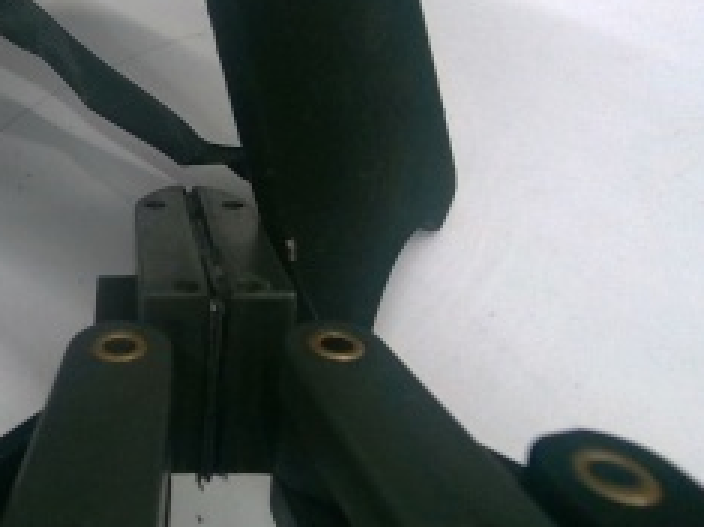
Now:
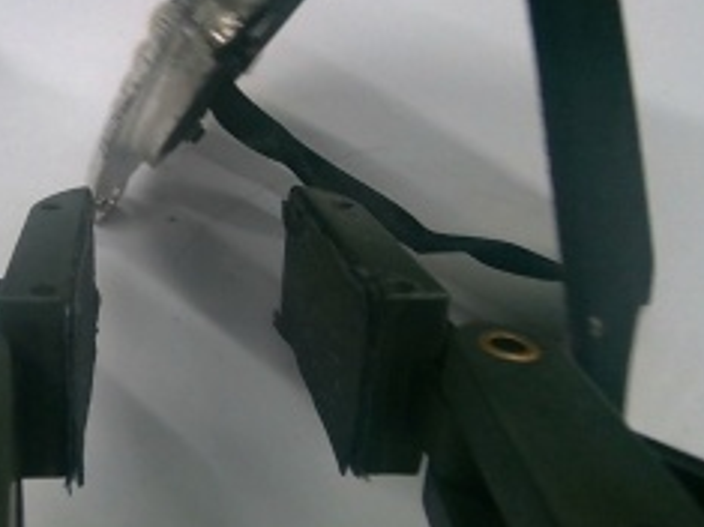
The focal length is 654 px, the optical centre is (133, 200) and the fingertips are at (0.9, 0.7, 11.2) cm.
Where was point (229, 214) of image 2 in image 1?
[15, 124]
